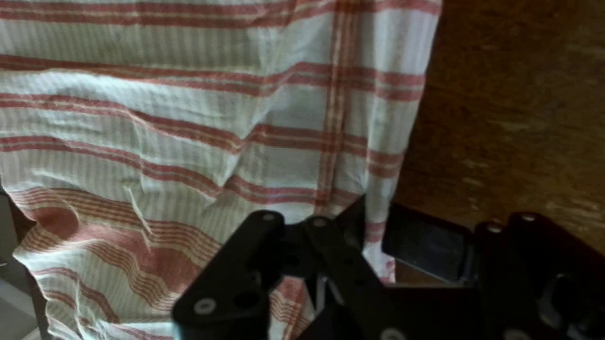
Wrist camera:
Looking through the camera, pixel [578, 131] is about 130 millimetres away.
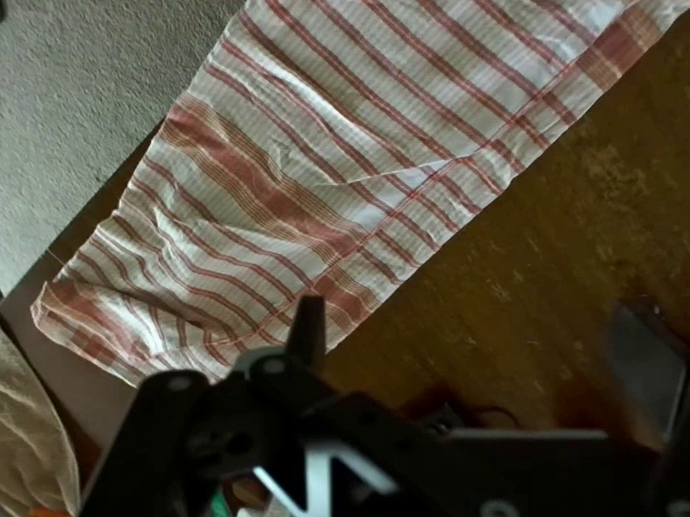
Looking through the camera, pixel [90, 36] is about 1310 millimetres away.
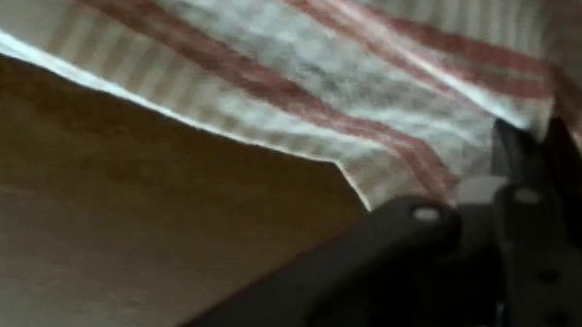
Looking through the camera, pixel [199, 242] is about 228 millimetres away.
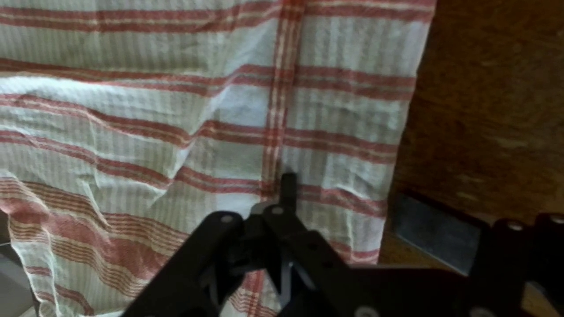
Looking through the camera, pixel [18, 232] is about 265 millimetres away.
